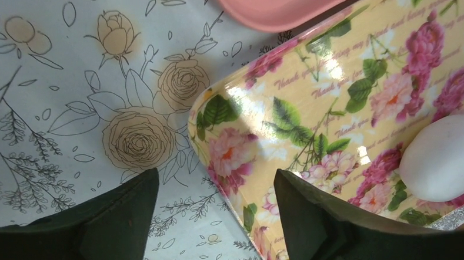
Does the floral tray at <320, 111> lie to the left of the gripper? No
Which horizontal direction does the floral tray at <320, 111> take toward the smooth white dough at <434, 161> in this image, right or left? right
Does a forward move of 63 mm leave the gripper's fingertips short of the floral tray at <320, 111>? No
